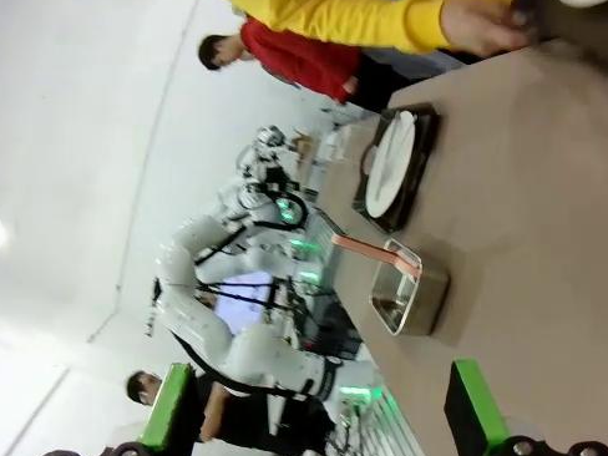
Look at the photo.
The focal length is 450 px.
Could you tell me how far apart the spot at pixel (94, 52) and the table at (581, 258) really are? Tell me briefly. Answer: My estimate is 15.3 feet.
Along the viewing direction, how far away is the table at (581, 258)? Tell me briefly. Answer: Approximately 1.3 feet.
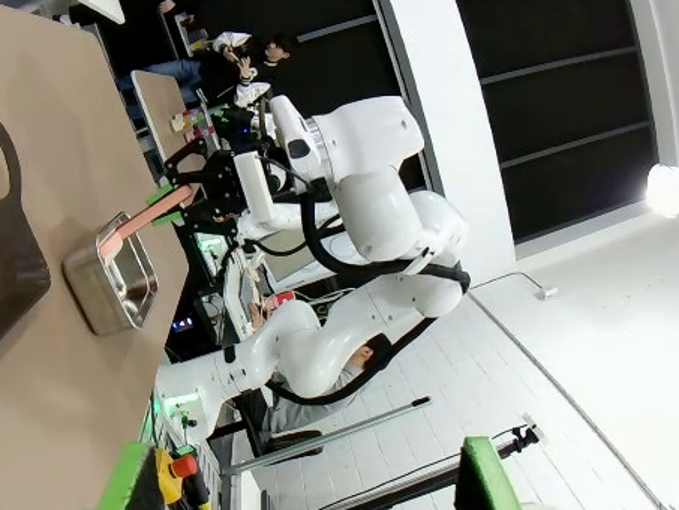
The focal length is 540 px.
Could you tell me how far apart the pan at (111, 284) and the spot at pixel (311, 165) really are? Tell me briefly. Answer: My estimate is 0.9 feet.
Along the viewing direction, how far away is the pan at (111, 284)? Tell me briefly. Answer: Approximately 1.9 feet.
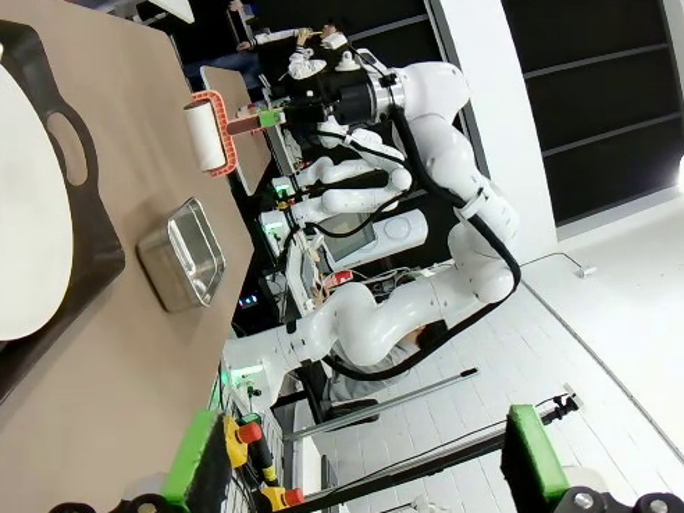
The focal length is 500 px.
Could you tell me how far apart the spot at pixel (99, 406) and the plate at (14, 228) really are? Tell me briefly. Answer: My estimate is 0.6 feet.
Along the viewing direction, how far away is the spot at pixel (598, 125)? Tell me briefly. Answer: Approximately 16.5 feet.
